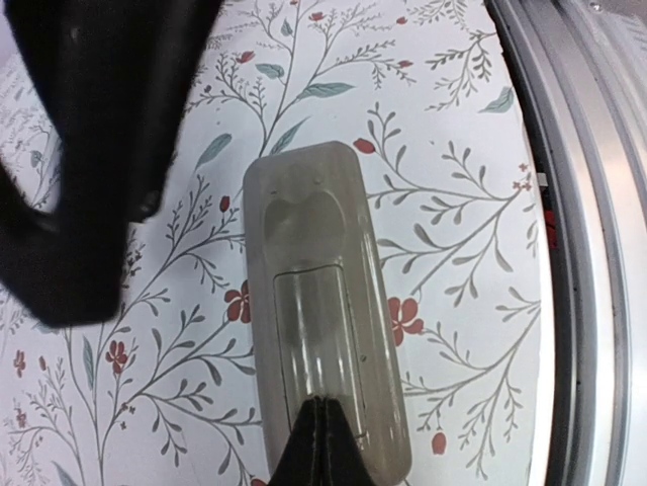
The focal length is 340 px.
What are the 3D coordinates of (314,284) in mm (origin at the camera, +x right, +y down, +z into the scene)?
(-2, 15, 111)

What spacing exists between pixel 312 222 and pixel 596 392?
5.18 inches

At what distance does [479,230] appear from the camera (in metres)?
0.130

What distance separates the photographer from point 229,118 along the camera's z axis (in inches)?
7.01

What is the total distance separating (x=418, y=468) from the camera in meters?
0.103

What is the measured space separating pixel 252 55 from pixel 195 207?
0.109 metres

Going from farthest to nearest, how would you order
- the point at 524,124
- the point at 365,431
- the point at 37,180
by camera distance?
1. the point at 37,180
2. the point at 524,124
3. the point at 365,431

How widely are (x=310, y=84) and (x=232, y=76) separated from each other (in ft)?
0.178

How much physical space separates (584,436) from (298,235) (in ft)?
0.458

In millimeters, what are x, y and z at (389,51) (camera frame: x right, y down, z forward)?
(40, -107, 175)

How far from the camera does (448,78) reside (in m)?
0.161

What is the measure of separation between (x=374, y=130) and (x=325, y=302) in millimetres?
89

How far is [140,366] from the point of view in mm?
137

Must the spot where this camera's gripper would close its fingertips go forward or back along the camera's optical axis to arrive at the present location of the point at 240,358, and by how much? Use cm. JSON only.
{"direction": "forward", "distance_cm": 3.7}

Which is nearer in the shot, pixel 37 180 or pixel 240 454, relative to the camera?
pixel 240 454

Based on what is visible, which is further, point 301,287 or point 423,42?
point 423,42

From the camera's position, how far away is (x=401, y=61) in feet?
0.560

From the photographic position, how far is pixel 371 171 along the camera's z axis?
14.9cm

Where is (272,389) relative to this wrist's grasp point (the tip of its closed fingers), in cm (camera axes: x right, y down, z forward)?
(-1.6, -0.2, 1.2)

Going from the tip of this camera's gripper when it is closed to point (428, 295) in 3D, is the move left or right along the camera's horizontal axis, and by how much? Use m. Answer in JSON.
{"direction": "right", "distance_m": 0.040}

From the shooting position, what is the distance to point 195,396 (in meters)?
0.128

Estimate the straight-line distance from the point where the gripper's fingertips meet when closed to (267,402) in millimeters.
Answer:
22

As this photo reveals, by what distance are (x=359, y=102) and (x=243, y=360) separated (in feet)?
0.434

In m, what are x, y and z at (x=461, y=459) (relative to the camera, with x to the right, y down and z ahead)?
(0.051, 0.080, 0.101)

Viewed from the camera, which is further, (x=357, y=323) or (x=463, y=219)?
(x=463, y=219)

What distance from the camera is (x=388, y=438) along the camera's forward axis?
3.76 inches

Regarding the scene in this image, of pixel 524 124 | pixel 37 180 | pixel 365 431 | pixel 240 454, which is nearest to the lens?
pixel 365 431
